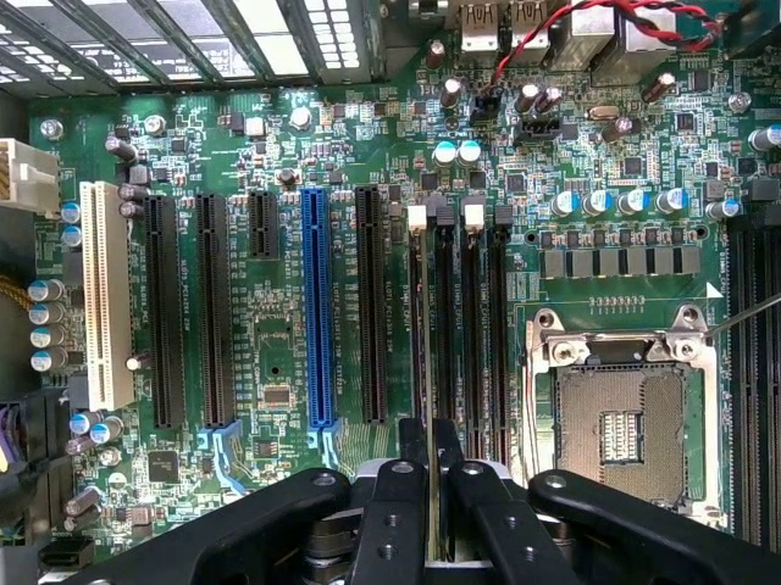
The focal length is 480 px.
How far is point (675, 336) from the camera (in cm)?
18.3
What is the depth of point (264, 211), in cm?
18.1
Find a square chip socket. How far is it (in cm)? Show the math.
Pixel: (622, 427)
Edge pixels: (560, 435), (677, 435)
Size in pixels = 677 - 560 = 117 px
True size ~ 4.6 cm
Depth = focal length * true size / size in pixels = 480 * 4.6 / 117 = 18.9 cm
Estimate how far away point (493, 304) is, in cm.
18.6
